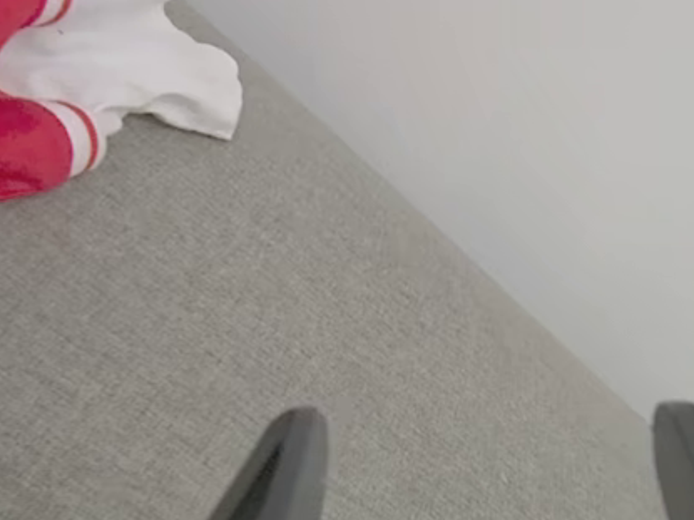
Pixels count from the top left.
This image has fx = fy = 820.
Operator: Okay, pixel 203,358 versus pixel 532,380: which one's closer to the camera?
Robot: pixel 203,358
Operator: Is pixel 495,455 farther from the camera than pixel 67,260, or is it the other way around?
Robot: pixel 495,455
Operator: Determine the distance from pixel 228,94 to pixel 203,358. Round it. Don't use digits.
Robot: fourteen centimetres
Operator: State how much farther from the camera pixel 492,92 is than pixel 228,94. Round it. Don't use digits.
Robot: twenty-one centimetres
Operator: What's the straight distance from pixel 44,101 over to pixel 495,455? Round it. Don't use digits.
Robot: nineteen centimetres
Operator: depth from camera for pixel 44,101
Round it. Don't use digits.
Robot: twenty-six centimetres
